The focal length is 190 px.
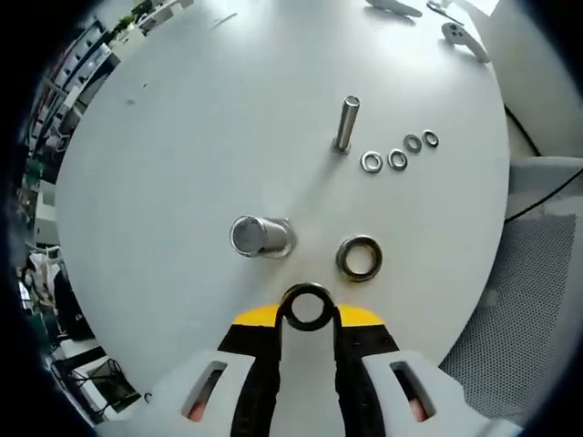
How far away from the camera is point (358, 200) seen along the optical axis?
14.8 centimetres

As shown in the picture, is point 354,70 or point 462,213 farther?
point 354,70

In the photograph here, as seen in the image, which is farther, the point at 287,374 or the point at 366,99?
the point at 366,99

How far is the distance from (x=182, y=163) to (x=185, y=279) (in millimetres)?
114

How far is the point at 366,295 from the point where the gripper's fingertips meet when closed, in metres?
0.05

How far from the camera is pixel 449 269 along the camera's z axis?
137 millimetres

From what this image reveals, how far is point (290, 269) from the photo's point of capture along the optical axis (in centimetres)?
14.6

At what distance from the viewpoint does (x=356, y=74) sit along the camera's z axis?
0.16 meters

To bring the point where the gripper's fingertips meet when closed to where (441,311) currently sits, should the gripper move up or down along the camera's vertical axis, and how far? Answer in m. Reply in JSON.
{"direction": "down", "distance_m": 0.033}

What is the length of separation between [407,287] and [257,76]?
0.26m

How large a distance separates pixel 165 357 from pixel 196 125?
0.27 metres

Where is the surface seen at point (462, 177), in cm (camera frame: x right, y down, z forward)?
(16.1, -4.6, 14.4)

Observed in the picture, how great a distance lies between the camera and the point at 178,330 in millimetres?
145

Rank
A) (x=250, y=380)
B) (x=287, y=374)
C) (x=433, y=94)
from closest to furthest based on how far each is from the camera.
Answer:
(x=250, y=380) < (x=287, y=374) < (x=433, y=94)

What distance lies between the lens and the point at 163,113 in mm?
174

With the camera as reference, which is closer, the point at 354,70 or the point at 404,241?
the point at 404,241

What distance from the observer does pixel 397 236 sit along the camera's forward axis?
0.470ft

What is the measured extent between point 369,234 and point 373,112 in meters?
0.12

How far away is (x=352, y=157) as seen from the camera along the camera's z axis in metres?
0.15

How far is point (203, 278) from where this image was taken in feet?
0.49

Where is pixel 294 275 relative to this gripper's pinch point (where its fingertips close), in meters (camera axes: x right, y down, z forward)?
(-0.005, -0.010, 0.021)

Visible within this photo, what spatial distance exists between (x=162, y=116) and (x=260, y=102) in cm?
14.4

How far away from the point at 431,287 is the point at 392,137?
140 millimetres

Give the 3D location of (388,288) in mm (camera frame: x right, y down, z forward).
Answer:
(68, 53, 139)

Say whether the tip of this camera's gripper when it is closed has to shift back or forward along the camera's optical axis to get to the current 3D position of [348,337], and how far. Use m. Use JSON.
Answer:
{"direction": "back", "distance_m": 0.052}

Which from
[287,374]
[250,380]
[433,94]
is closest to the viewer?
[250,380]

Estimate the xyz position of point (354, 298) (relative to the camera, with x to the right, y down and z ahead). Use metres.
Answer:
(0.039, 0.059, 0.140)
